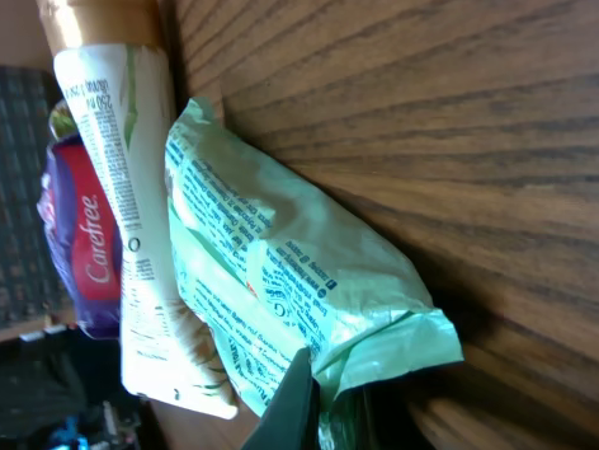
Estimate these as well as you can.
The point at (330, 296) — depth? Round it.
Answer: Roughly 8 cm.
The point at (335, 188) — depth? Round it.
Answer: Roughly 10 cm.
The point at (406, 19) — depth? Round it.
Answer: Roughly 7 cm.
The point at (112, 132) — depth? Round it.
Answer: Roughly 17 cm.
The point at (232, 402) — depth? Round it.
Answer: Roughly 22 cm.
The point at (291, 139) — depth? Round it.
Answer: Roughly 12 cm.
